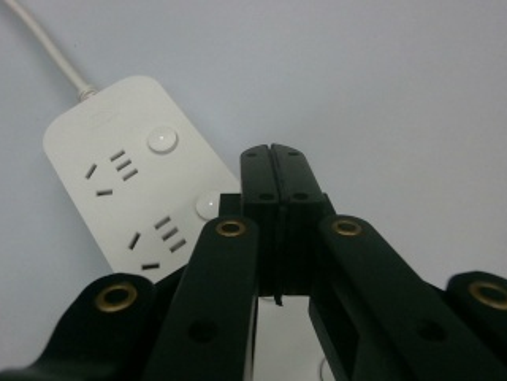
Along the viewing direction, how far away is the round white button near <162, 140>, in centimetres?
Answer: 17.0
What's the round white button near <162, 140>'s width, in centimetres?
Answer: 1.4
